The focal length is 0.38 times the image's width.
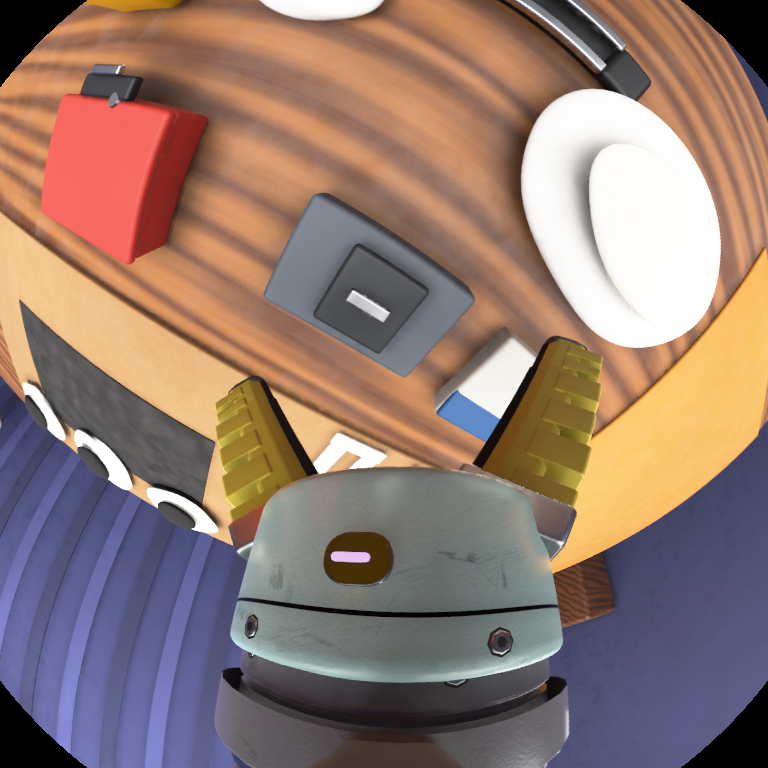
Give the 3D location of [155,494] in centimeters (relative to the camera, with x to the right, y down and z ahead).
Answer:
(-43.9, 21.2, 41.3)

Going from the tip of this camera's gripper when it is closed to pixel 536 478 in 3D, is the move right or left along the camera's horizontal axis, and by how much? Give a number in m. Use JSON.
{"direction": "right", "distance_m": 0.025}

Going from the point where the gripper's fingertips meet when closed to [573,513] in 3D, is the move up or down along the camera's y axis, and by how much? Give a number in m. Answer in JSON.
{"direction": "down", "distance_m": 0.025}

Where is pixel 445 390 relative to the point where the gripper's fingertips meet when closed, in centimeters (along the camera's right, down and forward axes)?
(4.4, 0.5, 12.2)

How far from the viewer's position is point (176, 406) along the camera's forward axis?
0.28m

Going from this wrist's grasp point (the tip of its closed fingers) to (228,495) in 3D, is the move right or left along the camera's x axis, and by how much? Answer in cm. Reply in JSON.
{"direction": "left", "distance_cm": 4.9}

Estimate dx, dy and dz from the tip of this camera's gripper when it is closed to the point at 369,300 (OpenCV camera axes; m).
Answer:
(-0.016, -0.049, 0.047)

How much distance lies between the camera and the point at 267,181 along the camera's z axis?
151 mm

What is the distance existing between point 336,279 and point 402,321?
4.8cm

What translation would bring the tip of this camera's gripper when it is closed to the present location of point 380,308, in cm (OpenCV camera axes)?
(-1.0, -4.5, 5.0)

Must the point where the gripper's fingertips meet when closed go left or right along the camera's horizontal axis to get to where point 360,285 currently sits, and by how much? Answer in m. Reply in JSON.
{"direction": "left", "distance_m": 0.021}

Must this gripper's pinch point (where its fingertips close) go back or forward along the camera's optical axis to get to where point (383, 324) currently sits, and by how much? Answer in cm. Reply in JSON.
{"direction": "forward", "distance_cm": 6.1}

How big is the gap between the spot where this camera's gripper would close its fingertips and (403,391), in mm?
139

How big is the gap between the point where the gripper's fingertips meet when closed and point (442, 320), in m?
0.08

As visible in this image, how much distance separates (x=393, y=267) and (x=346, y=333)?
2.06 inches

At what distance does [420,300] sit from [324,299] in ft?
0.19

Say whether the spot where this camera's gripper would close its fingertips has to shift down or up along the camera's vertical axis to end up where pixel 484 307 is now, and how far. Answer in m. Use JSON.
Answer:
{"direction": "up", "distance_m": 0.057}

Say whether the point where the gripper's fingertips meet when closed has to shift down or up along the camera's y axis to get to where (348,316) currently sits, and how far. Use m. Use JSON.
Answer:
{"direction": "up", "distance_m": 0.042}

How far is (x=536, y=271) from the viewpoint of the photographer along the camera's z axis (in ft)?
0.59

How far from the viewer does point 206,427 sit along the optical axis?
0.974ft
